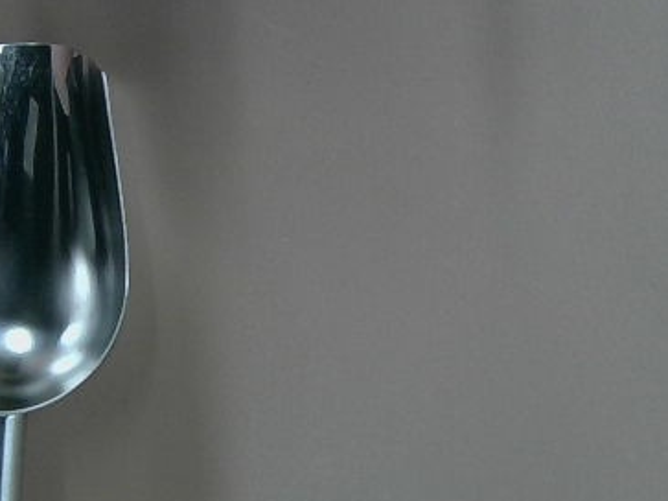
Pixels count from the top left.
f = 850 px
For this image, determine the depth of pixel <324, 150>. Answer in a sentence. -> The camera is 352 mm from pixel <324, 150>.
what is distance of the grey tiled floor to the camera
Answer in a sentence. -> I can't spot any grey tiled floor.
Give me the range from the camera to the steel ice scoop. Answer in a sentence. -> It's about 330 mm away.
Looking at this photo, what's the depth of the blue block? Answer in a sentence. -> This photo doesn't show any blue block.
